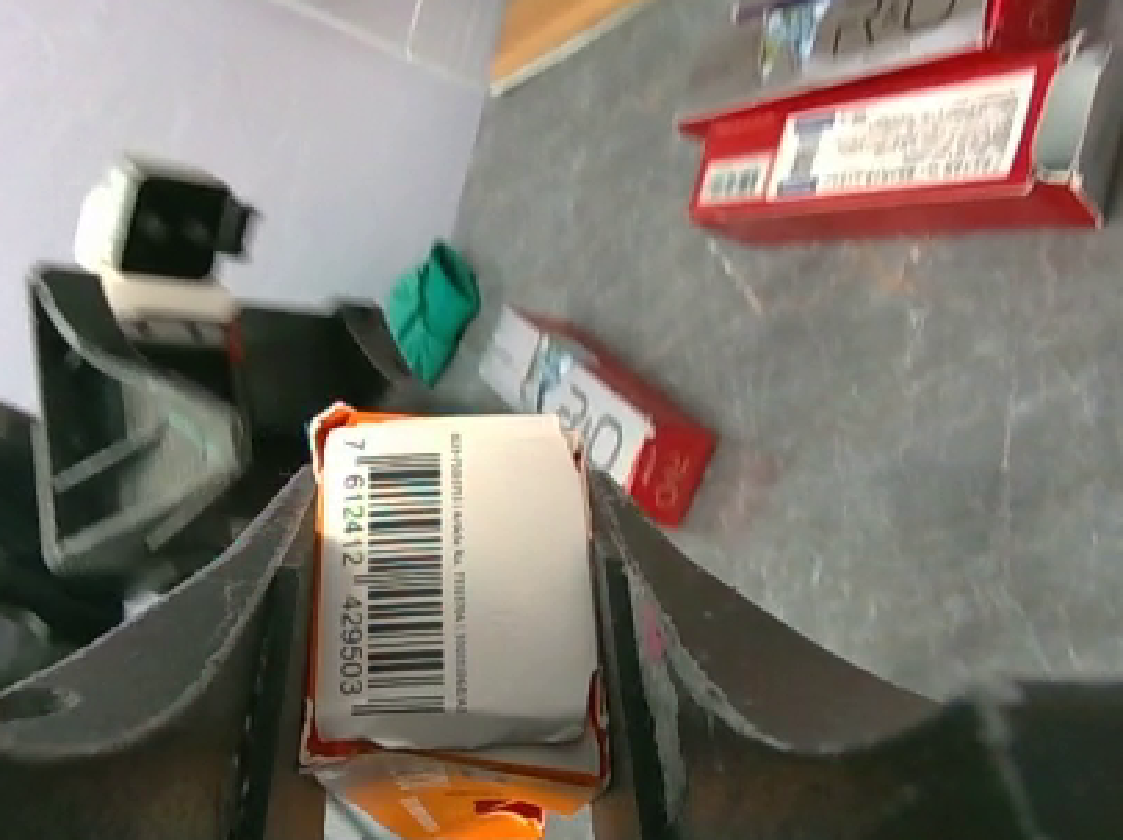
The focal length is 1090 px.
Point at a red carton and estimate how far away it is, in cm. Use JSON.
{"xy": [986, 139], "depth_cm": 36.3}
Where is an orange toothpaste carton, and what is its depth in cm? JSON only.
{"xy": [457, 725], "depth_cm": 10.3}
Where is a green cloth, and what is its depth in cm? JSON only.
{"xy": [432, 305], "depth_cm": 79.8}
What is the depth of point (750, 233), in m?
0.499
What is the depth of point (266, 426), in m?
0.395
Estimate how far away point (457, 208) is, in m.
0.872
